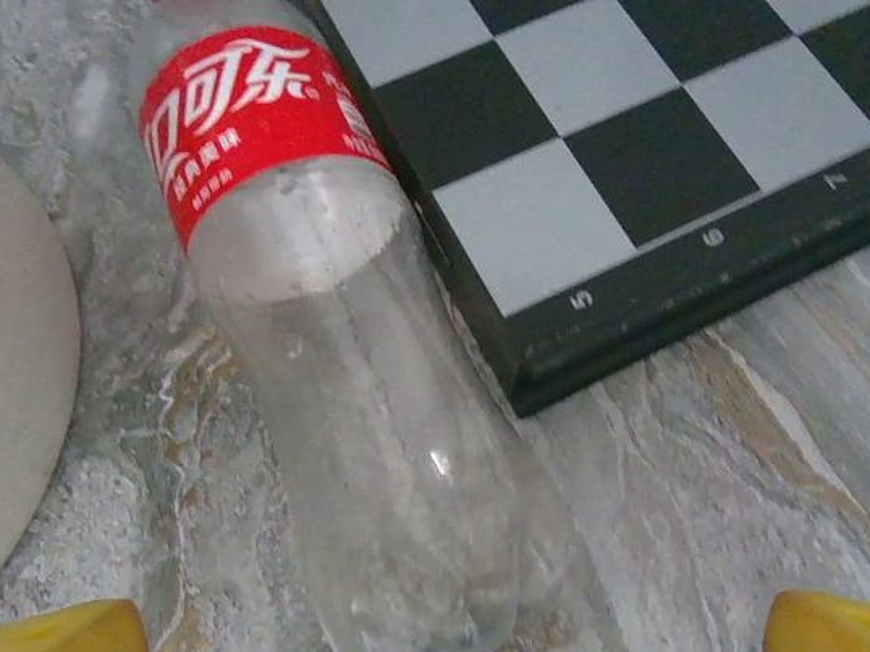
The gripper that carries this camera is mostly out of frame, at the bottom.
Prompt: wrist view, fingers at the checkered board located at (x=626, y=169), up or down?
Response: Up

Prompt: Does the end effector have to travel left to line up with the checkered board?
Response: No

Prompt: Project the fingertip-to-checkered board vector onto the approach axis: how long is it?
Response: 11.1cm

